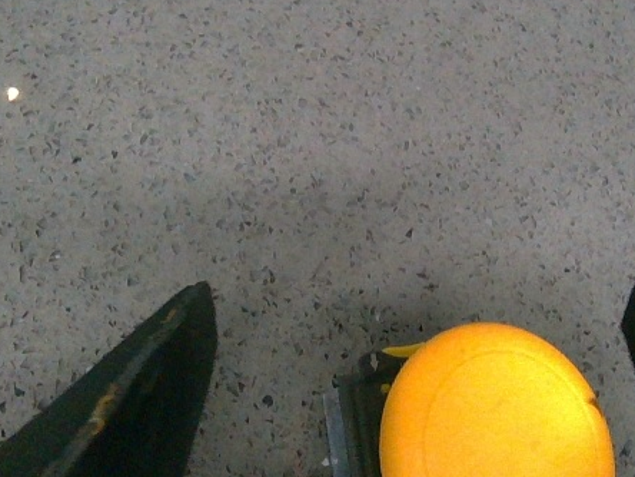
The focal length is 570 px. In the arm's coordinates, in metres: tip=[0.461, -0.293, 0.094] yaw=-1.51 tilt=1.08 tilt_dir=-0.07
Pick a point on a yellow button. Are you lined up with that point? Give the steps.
Yellow button: at (494, 426)
Spot straight below the gripper: (335, 360)
Error right in the picture ≈ 0.006 m
Error up in the picture ≈ -0.025 m
Picture right, in the arm's axes = (cos(yaw), sin(yaw)) = (cos(-1.51), sin(-1.51)) = (0.061, -0.998)
Picture up, in the arm's axes = (-sin(yaw), cos(yaw)) = (0.998, 0.061)
Move = error right × picture right + error up × picture up = 0.006 × (0.061, -0.998) + (-0.025) × (0.998, 0.061) = (-0.025, -0.008) m
New position = tip + move = (0.461, -0.293) + (-0.025, -0.008) = (0.436, -0.301) m
Distance to move = √((-0.025)² + (-0.008)²) = 0.026 m
Lined up (within 0.02 m)? 0.026 ≥ 0.02, so no
